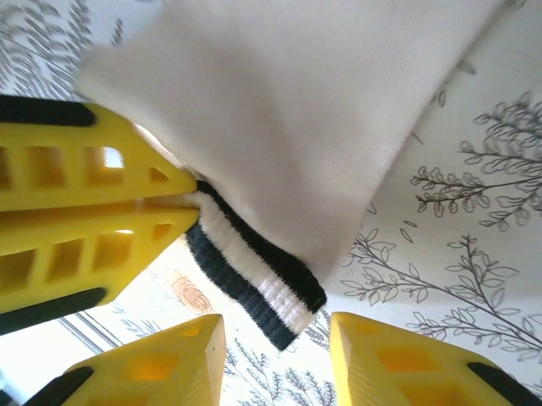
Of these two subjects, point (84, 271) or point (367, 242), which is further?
point (367, 242)

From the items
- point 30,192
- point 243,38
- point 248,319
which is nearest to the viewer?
point 30,192

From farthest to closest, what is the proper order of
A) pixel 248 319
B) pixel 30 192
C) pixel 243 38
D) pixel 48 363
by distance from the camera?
pixel 48 363, pixel 248 319, pixel 243 38, pixel 30 192

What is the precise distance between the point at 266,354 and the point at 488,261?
11.4cm

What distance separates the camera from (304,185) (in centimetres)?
10.6

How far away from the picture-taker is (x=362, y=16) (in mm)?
81

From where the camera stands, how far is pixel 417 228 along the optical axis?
0.324 feet

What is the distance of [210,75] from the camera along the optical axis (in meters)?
0.10

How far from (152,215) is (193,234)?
1.7 cm

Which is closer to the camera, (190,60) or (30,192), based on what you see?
(30,192)

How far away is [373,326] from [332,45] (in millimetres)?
73

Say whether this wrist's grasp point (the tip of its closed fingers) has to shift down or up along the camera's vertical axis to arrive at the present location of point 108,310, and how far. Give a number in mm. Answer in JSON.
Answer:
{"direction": "down", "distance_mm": 41}

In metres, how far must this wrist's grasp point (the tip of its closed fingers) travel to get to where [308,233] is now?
0.03

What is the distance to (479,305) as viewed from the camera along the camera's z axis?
0.10 meters

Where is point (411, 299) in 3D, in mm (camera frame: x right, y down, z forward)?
(46, 32, 111)

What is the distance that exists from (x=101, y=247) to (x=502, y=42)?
0.11 metres

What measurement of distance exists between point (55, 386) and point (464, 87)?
0.10 metres

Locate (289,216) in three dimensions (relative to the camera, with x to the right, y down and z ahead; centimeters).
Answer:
(0.5, 0.4, 10.8)

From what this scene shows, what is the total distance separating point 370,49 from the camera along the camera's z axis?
83 mm

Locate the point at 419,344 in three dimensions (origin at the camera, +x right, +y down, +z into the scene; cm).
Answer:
(3.1, 3.1, 7.0)

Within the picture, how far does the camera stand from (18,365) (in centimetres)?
46.6

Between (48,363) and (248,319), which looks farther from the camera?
(48,363)

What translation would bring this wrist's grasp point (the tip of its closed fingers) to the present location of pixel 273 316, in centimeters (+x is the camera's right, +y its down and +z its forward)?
(-0.1, -0.1, 0.8)

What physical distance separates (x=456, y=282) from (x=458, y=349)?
3.8 cm

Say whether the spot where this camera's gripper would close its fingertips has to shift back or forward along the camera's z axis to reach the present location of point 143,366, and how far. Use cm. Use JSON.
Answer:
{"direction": "back", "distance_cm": 2.2}

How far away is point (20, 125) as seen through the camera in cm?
7.2

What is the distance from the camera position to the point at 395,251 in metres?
0.11
